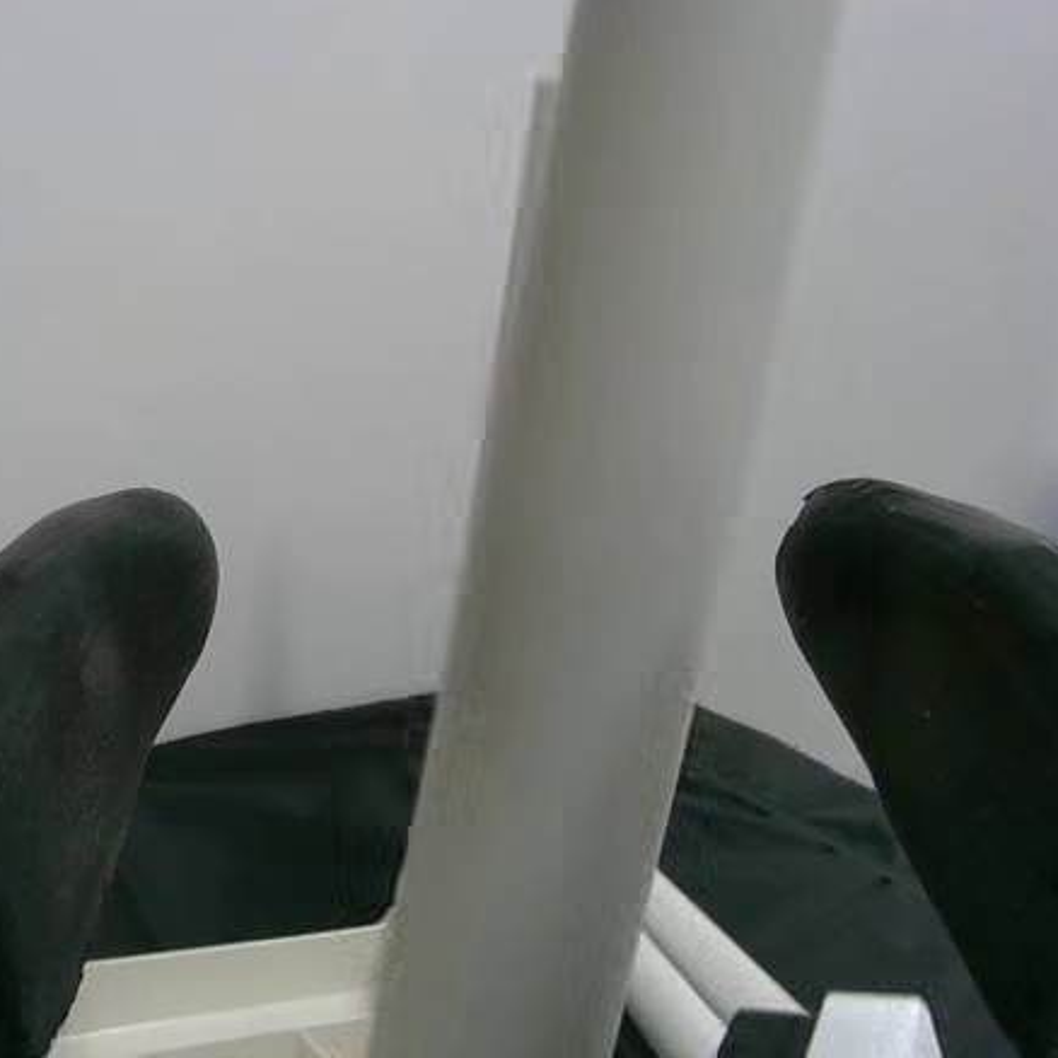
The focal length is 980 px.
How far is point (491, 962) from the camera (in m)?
0.089
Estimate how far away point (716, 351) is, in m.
0.078
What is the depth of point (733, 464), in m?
0.079
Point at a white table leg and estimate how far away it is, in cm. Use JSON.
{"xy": [602, 503], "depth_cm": 8.0}
